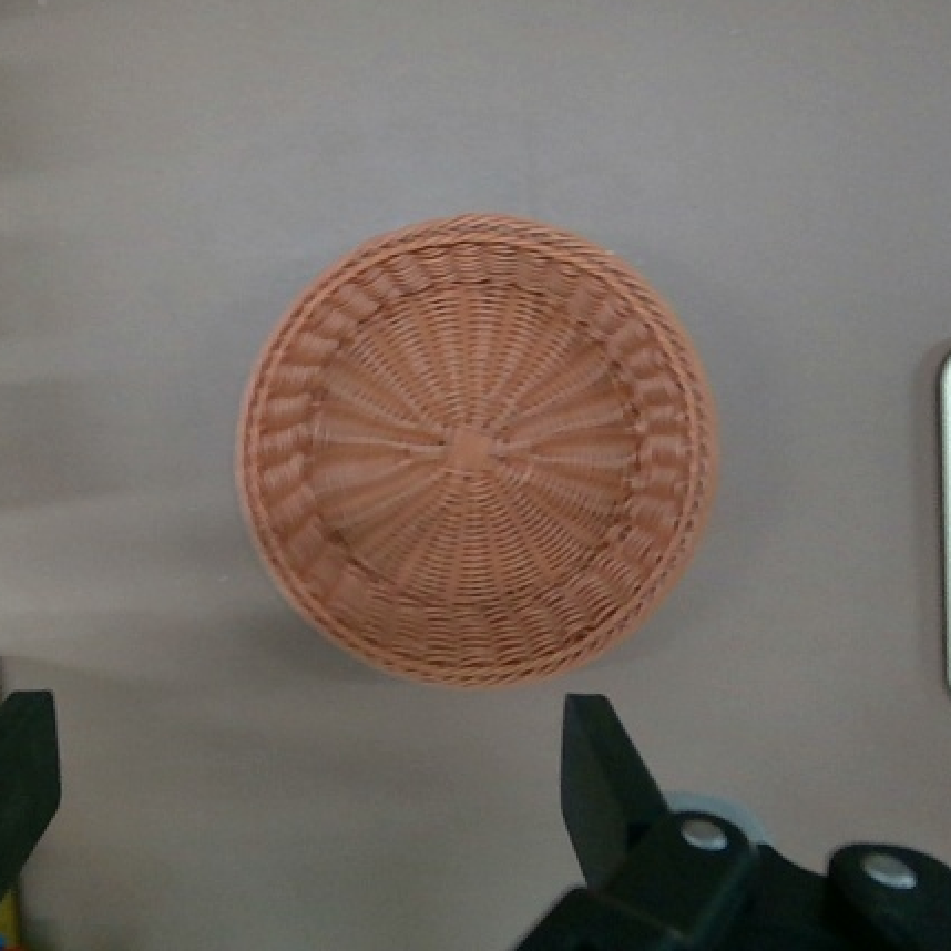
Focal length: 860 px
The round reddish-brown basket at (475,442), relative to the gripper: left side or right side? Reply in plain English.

I'd say right.

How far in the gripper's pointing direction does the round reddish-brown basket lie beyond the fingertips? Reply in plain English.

406 millimetres more.

